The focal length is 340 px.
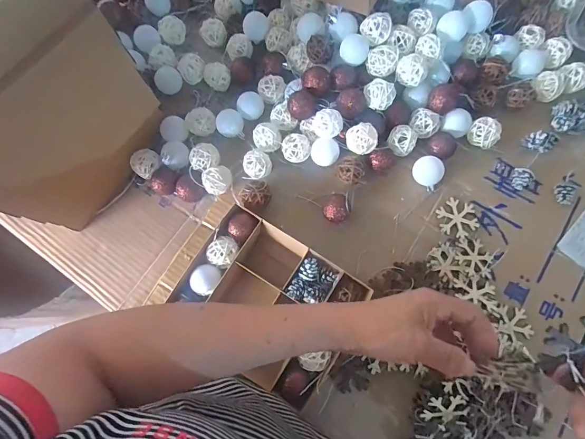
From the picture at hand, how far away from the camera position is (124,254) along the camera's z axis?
0.46 meters

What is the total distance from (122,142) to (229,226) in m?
0.16

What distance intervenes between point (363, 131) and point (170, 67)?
0.30 m

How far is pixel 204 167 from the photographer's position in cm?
45.9

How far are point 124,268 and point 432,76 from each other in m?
0.48

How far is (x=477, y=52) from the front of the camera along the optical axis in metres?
0.47

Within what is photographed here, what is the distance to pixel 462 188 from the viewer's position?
462 millimetres

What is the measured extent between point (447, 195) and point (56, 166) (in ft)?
1.54

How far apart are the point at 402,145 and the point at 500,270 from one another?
0.682 feet

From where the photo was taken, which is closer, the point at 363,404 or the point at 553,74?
the point at 363,404

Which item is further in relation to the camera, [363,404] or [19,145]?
[363,404]

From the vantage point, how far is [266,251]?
43.8cm

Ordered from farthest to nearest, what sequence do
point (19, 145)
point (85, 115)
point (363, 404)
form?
point (363, 404)
point (85, 115)
point (19, 145)

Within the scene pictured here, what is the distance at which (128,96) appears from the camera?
1.219ft

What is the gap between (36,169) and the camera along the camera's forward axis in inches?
13.70

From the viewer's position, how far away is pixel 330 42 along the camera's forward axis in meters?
0.46

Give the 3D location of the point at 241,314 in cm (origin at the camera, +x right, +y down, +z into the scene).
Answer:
(-3.9, 7.3, 26.6)

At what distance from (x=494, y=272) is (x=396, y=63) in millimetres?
299

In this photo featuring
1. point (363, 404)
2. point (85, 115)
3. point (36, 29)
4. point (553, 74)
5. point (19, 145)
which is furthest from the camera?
point (553, 74)

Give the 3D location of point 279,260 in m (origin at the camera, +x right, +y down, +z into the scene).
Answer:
(-0.016, 0.052, 0.437)

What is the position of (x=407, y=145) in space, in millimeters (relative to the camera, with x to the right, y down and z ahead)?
(151, -96, 450)

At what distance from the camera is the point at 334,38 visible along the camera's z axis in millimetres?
460
